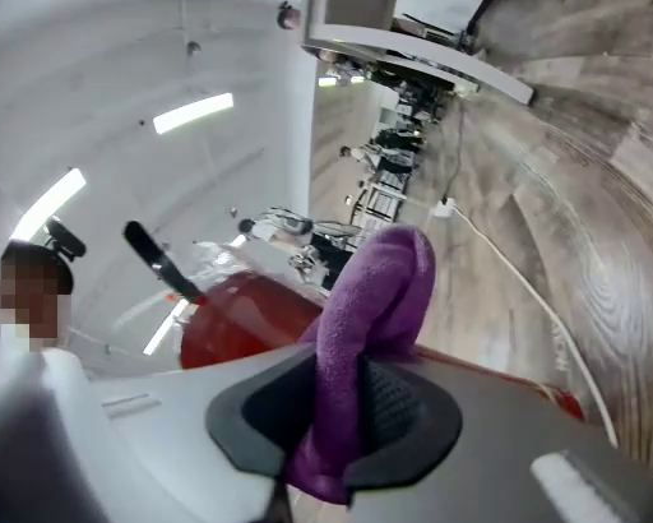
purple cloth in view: Yes.
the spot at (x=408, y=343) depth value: 0.09 metres.
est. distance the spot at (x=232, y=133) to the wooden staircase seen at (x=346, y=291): Wooden staircase not visible.
